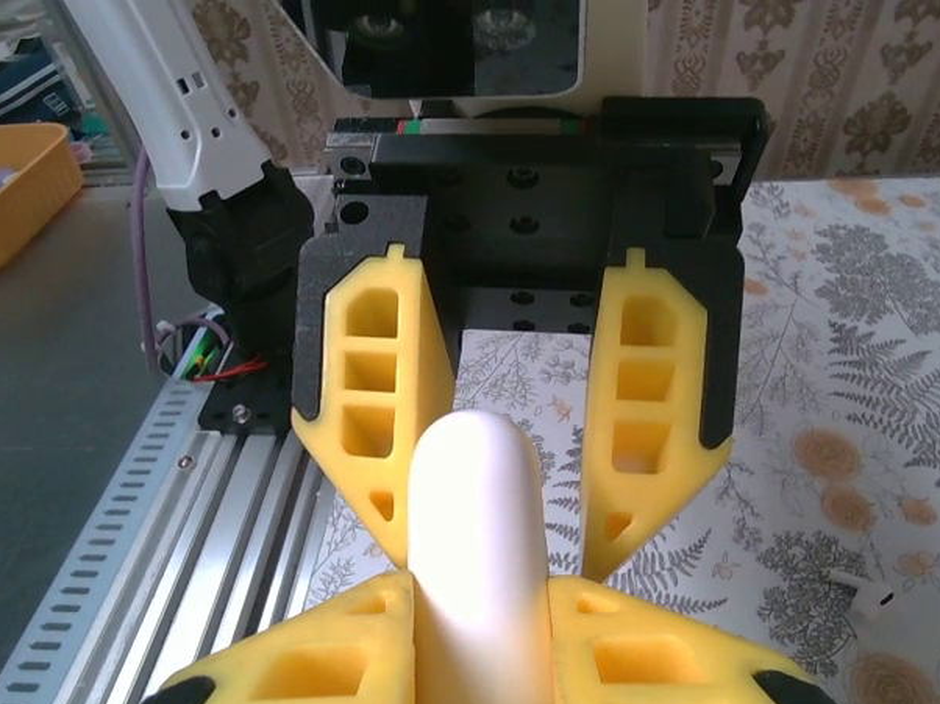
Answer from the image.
Input: How far does the arm still need to advance before the fingertips are even with the earbud seen at (873, 597) in mm?
Output: The along-axis distance from the fingertips to the earbud seen at (873, 597) works out to 168 mm.
Input: Relative to my fingertips, how far to the side is the earbud seen at (873, 597) in mm?
Output: The sideways correction needed to align the end effector with the earbud seen at (873, 597) is 211 mm right.
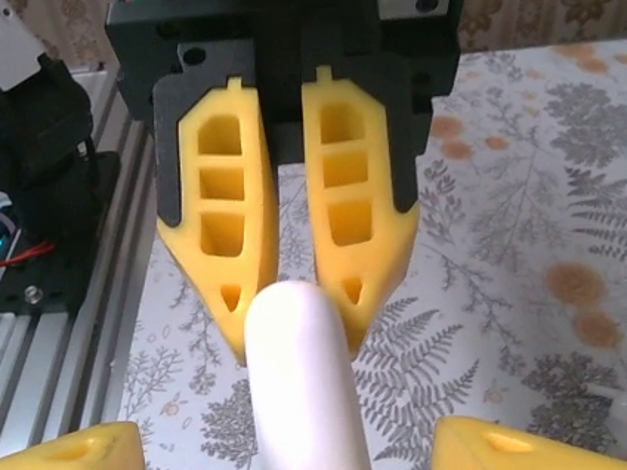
Input: How far does the arm still need to advance before the fingertips are even with the earbud seen at (626, 408) in mm?
Output: The along-axis distance from the fingertips to the earbud seen at (626, 408) works out to 182 mm.
Input: Relative to my fingertips, how far to the side is the earbud seen at (626, 408) in mm?
Output: The sideways correction needed to align the end effector with the earbud seen at (626, 408) is 198 mm right.
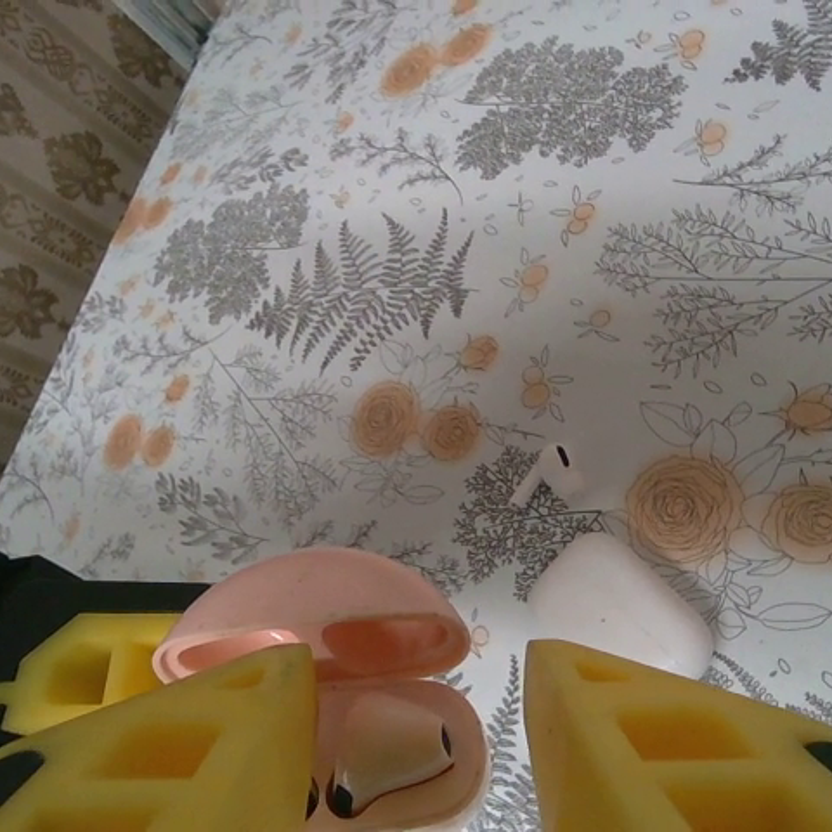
Input: How far does the arm still need to advance before the fingertips are even with the earbud seen at (553, 468) in mm?
Output: The along-axis distance from the fingertips to the earbud seen at (553, 468) works out to 159 mm.
Input: Relative to my fingertips, how far to the side is the earbud seen at (553, 468) in mm?
Output: The sideways correction needed to align the end effector with the earbud seen at (553, 468) is 55 mm right.
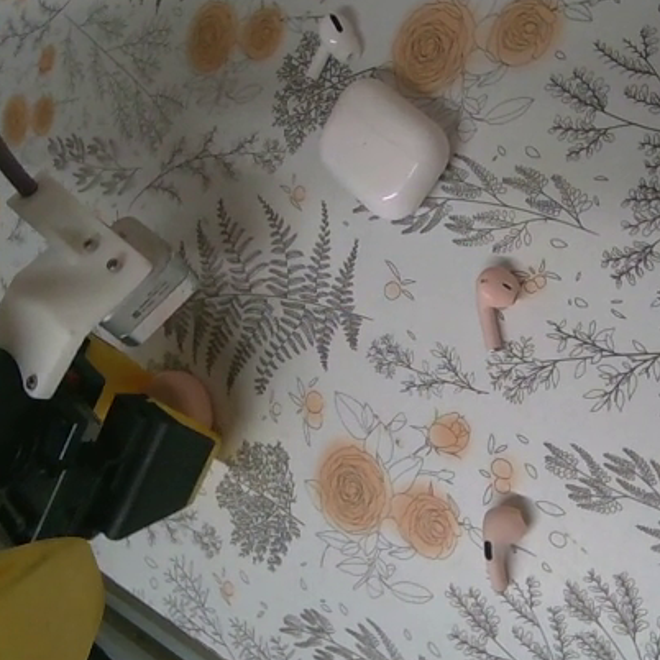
Input: How far does the arm still need to advance before the fingertips are even with the white charging case seen at (385, 148) in mm?
Output: The along-axis distance from the fingertips to the white charging case seen at (385, 148) works out to 192 mm.
Input: Relative to my fingertips, how far to the side is the white charging case seen at (385, 148) in mm?
Output: The sideways correction needed to align the end effector with the white charging case seen at (385, 148) is 10 mm left.
